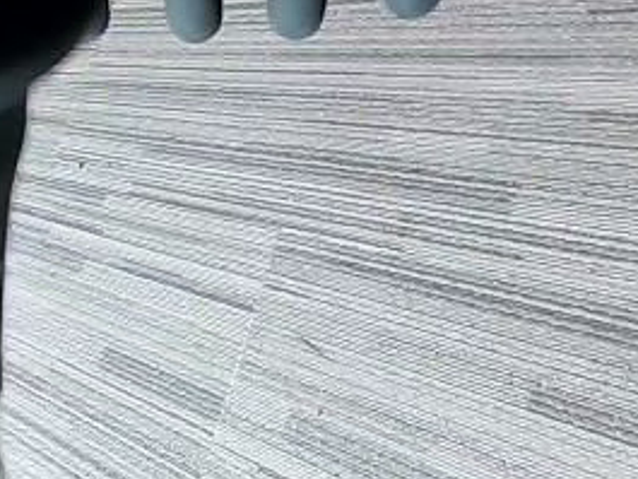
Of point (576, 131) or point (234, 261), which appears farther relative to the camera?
point (234, 261)

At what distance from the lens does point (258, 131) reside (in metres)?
0.911

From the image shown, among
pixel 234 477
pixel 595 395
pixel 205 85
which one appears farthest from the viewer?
pixel 205 85

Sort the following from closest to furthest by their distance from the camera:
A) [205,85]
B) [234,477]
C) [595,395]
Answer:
1. [595,395]
2. [234,477]
3. [205,85]

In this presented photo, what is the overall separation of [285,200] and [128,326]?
0.256 m

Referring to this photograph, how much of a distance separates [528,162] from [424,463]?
0.286m

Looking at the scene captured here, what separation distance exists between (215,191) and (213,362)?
0.673ft

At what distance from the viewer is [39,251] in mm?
1049

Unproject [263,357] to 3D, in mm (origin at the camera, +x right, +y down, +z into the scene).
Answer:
(-59, 126, 830)

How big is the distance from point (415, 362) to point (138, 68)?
1.884ft

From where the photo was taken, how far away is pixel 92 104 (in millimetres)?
1078

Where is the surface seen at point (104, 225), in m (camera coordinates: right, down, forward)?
(-0.284, -0.017, 0.996)

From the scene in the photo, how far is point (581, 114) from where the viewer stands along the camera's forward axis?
740 millimetres

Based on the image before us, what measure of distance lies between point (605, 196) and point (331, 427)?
1.053ft

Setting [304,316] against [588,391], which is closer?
[588,391]

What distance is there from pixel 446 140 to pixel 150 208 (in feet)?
1.255

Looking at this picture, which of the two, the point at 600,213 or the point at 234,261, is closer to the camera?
the point at 600,213

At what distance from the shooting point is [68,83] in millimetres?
1123

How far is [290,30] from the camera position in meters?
0.179

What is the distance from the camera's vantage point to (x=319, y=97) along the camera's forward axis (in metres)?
0.884

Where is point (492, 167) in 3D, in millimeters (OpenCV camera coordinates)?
(158, -69, 766)

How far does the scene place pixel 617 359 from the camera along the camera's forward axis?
678 mm

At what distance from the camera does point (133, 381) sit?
90.3cm
